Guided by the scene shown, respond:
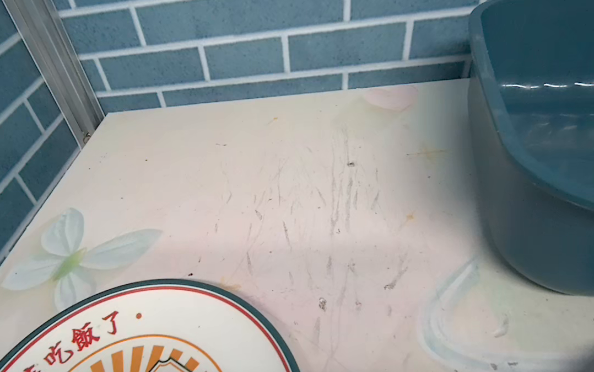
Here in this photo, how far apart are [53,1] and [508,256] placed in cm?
47.7

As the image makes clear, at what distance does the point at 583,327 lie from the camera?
19.5 cm

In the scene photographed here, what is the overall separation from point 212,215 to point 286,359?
143 mm

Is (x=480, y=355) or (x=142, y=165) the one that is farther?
(x=142, y=165)

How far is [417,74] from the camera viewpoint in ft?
1.433

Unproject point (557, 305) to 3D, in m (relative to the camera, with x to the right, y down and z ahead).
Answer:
(0.140, 0.062, 0.206)

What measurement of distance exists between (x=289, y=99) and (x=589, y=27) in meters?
0.248

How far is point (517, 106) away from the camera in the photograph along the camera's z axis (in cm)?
34.9

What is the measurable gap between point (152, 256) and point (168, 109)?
21.9 cm

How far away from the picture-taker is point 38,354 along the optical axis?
18.8 cm

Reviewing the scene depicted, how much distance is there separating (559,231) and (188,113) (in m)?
0.351

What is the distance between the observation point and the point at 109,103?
0.470m

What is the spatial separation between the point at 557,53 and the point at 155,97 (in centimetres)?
40.0

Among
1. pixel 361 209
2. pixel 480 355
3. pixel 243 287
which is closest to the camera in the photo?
pixel 480 355

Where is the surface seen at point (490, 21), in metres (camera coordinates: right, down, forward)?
(0.148, -0.114, 0.333)

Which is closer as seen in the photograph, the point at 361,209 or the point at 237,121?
the point at 361,209

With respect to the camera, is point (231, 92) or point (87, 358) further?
point (231, 92)

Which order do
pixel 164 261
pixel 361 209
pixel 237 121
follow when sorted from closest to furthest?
1. pixel 164 261
2. pixel 361 209
3. pixel 237 121

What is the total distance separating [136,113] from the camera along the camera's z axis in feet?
1.417

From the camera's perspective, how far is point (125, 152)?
37.3cm

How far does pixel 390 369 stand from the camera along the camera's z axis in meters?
0.184

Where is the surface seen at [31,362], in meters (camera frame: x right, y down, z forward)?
(-0.152, 0.092, 0.185)

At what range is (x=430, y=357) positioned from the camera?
0.187 m
